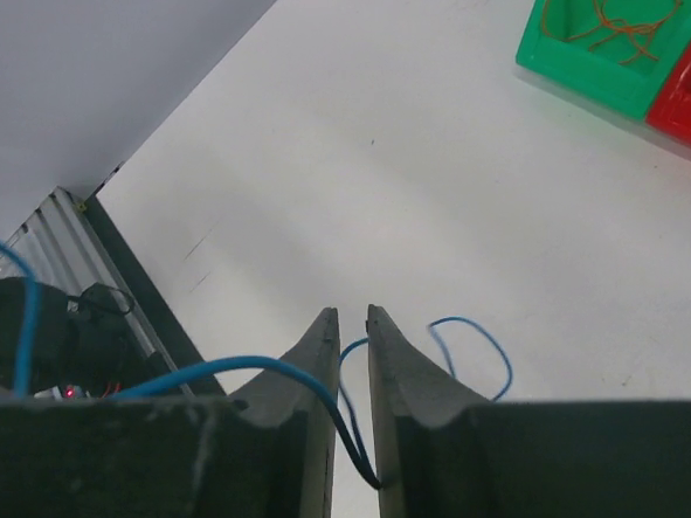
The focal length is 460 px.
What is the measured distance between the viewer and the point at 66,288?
565mm

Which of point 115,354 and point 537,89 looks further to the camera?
point 115,354

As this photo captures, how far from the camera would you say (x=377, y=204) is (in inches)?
17.01

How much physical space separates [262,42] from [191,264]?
312mm

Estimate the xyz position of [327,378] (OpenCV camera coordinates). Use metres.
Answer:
(-0.004, 0.025, 0.096)

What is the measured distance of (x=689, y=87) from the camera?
309 millimetres

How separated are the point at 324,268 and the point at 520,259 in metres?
0.174

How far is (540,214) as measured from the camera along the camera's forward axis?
0.366 metres

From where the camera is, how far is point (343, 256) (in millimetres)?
426

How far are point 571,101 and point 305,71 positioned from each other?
29.9 centimetres

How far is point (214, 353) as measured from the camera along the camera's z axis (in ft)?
1.456

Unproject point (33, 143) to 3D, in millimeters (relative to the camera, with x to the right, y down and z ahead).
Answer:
(-413, -153, 609)

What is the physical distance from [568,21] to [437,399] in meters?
0.426

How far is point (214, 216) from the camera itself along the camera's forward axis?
1.685 feet

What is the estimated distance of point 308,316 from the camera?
0.417 m

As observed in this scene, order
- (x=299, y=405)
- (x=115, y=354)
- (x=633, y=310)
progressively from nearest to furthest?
(x=299, y=405) → (x=633, y=310) → (x=115, y=354)

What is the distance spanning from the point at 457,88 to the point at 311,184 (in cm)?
17.3

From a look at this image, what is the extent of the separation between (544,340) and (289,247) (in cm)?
24.7

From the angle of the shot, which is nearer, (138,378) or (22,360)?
(22,360)

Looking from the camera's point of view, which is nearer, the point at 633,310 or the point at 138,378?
the point at 633,310

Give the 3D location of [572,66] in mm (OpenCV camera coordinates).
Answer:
(179, -152, 355)

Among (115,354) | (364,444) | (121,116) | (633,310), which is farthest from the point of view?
(121,116)

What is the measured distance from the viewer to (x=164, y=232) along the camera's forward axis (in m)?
0.538
